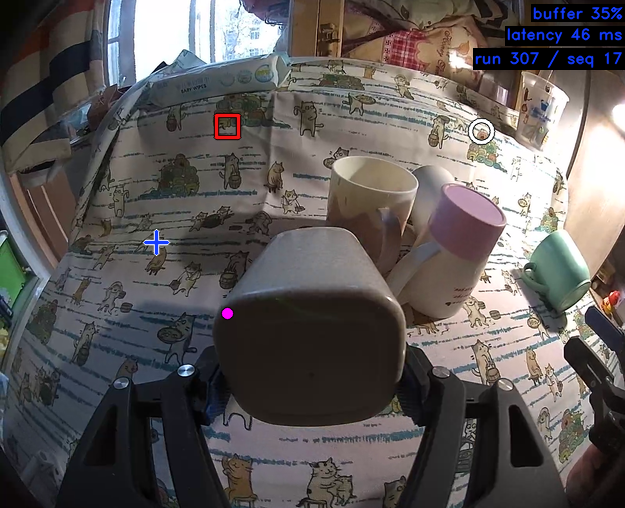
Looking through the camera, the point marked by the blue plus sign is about 26.4 centimeters away.
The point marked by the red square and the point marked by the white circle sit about 39.4 centimeters from each other.
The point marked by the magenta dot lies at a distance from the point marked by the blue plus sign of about 26.7 centimeters.
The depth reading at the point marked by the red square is 28.3 centimeters.
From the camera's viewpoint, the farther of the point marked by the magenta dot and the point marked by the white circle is the point marked by the white circle.
